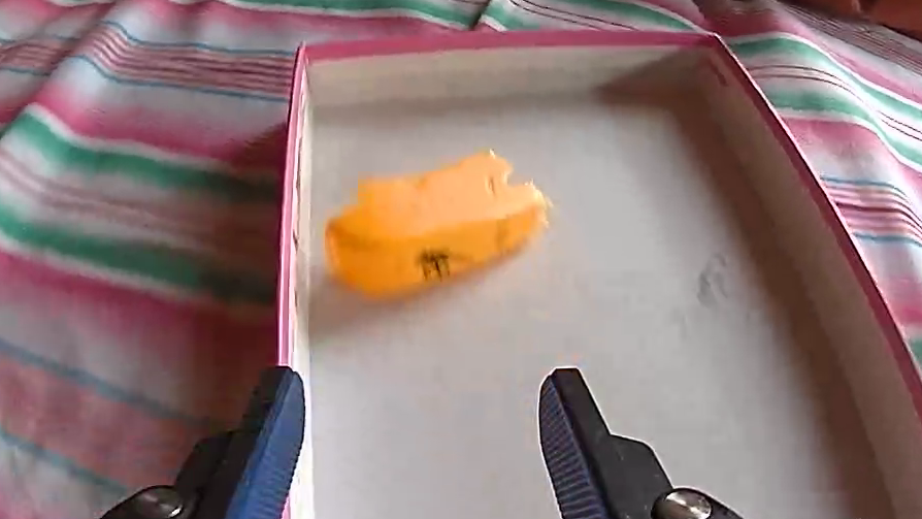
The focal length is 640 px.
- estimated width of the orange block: 3.6 cm
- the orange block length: 7.5 cm
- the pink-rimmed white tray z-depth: 22.2 cm
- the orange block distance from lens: 19.5 cm
